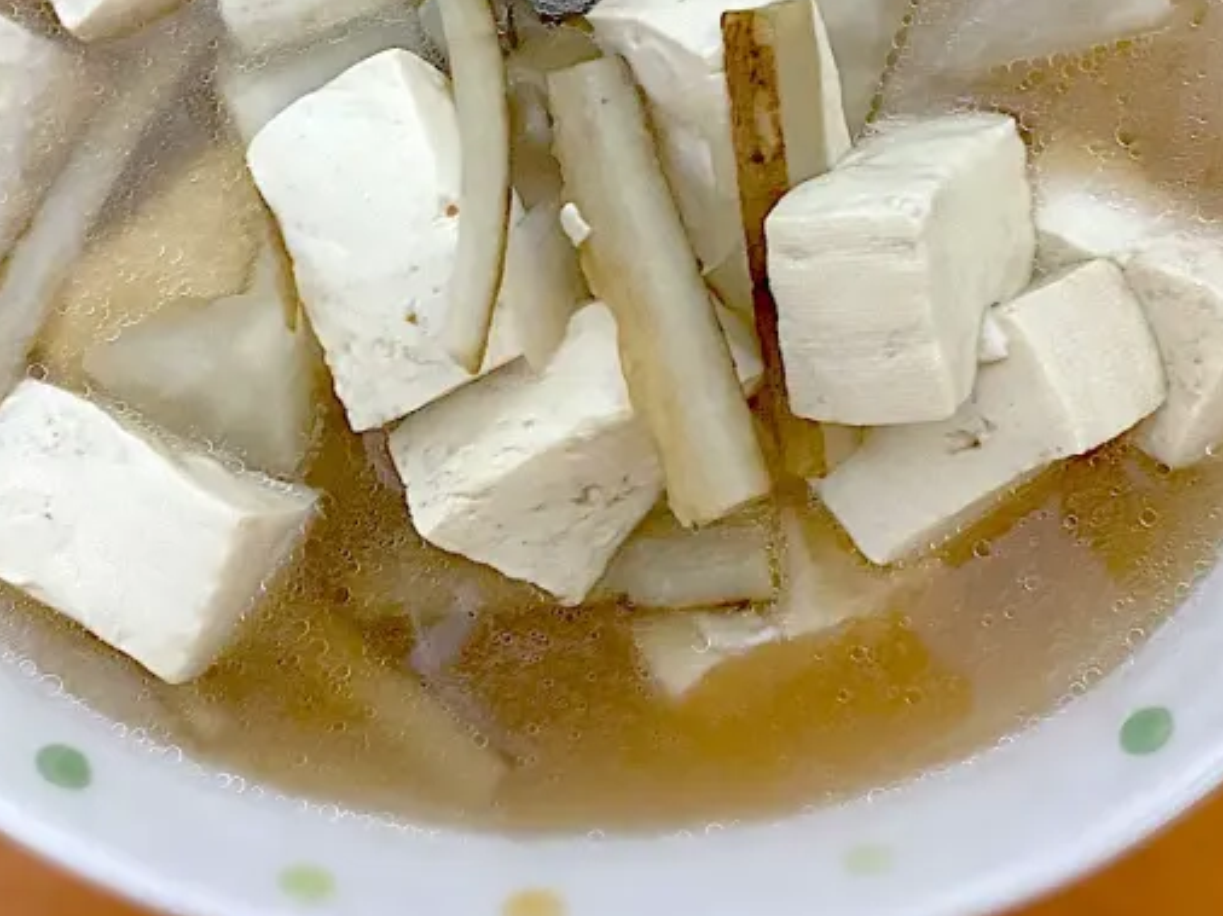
Q: What's the minimum gripper opening that fits around the sliced vegetable seen at <767, 187>?
A: 0.9 cm
Q: Along its longest axis, how long is the sliced vegetable seen at <767, 187>?
A) 5.0 cm
B) 21.8 cm
C) 10.4 cm
D) 45.6 cm
A: A
Q: Could you tell me the width of the white tofu seen at <380, 230>?
A) 4.0 cm
B) 2.5 cm
C) 6.4 cm
A: B
Q: Measure the sliced vegetable seen at <767, 187> to the white tofu seen at <380, 230>, straight line.
A) 4.2 cm
B) 7.0 cm
A: A
